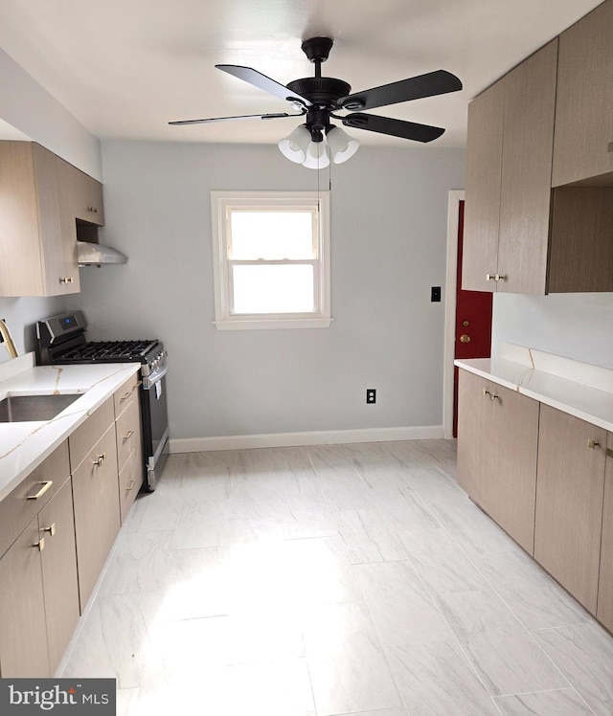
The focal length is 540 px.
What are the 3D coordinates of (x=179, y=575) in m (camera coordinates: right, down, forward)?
(-0.61, 1.05, 2.62)

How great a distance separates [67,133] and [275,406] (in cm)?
242

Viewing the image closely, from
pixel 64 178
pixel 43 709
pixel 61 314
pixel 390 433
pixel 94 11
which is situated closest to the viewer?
pixel 43 709

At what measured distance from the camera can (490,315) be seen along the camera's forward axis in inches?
181

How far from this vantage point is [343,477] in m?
3.84

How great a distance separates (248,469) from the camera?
401cm

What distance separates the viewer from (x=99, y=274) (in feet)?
13.4

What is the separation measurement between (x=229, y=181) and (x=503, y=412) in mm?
2648

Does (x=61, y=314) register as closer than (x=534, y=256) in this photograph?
No

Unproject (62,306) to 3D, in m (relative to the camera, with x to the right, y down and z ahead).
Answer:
(-1.79, -0.38, 3.99)

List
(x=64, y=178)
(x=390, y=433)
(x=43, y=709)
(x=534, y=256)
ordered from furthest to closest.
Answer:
(x=390, y=433)
(x=64, y=178)
(x=534, y=256)
(x=43, y=709)

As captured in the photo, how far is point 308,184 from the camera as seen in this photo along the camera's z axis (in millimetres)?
4238

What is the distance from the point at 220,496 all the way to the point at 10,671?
2032mm

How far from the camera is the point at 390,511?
3285mm

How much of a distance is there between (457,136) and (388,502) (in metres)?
2.64

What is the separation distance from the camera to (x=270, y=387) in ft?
14.5

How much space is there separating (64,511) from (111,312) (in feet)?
7.79

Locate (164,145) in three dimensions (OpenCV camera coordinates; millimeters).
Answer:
(-1056, -1583, 4039)

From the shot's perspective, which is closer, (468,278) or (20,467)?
(20,467)

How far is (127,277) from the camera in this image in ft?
13.5

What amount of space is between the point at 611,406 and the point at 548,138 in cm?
118

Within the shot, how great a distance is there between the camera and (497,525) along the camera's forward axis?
9.99ft

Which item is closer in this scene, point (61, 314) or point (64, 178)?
point (64, 178)
